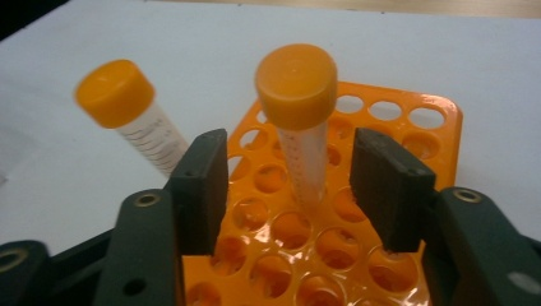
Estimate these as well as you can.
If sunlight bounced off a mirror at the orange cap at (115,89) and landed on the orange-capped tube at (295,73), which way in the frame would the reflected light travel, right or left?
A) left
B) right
B
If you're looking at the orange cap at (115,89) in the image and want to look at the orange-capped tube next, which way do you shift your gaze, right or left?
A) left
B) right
B
